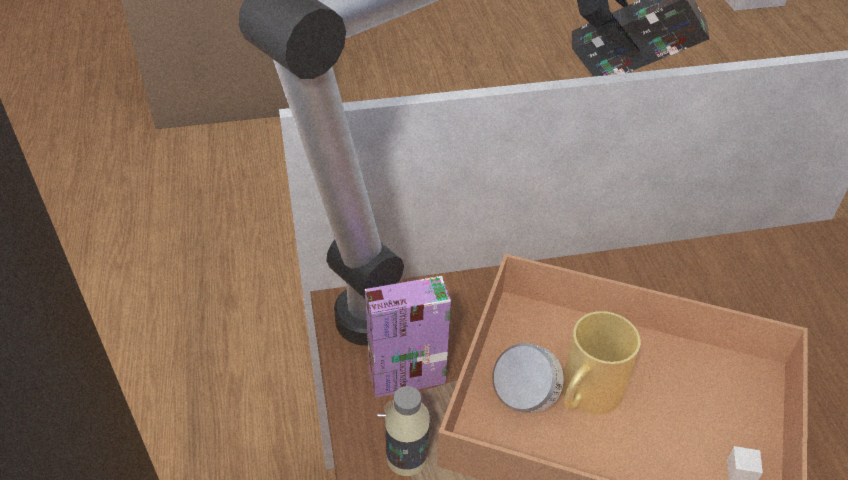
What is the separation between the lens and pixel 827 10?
10.779 ft

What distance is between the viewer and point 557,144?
128.5 centimetres

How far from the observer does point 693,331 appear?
1119 mm

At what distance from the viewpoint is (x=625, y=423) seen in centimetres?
103.5

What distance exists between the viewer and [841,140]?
1.409 m

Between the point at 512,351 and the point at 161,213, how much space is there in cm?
162.6

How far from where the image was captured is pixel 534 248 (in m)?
1.445

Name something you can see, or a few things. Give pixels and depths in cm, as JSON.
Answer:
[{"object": "block", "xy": [744, 464], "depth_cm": 96.4}, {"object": "bottle", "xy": [407, 432], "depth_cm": 91.9}]

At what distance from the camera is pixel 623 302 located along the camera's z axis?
1.125 m

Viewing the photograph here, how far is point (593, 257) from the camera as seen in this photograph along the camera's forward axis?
1244mm

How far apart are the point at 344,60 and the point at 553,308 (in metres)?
2.006

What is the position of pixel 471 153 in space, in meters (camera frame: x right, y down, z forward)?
(0.073, -0.132, 1.262)

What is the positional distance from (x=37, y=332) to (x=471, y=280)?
1.899ft

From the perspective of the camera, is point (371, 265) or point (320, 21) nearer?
point (320, 21)

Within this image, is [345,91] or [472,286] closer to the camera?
[472,286]

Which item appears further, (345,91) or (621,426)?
(345,91)

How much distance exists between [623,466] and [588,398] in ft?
0.293

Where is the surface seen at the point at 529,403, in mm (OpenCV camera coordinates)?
(129, 200, 1008)
